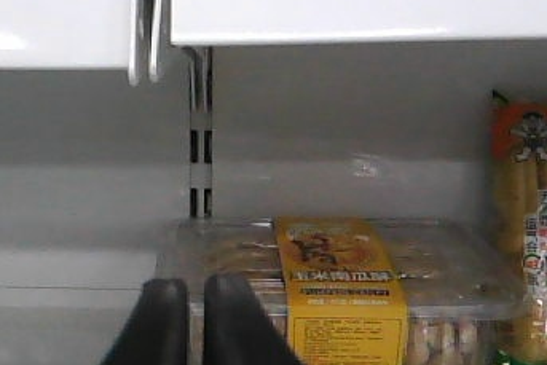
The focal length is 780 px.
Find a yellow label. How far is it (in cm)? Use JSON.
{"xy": [345, 295], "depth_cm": 48.6}
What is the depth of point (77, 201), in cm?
65.2
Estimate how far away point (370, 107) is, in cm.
61.5
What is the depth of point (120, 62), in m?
0.257
